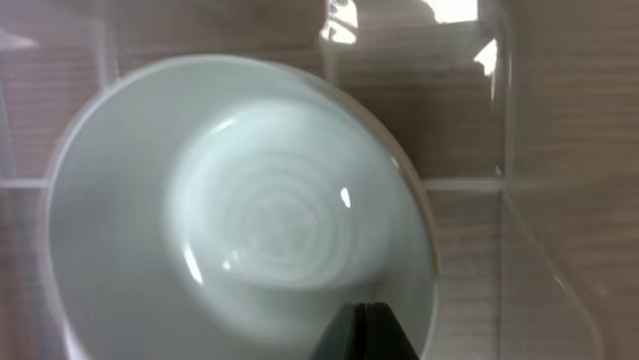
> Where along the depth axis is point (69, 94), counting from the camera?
Approx. 0.217 m
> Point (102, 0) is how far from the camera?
Approx. 0.203 m
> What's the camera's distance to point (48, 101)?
Approx. 0.221 m
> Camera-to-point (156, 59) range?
Approx. 0.200 m
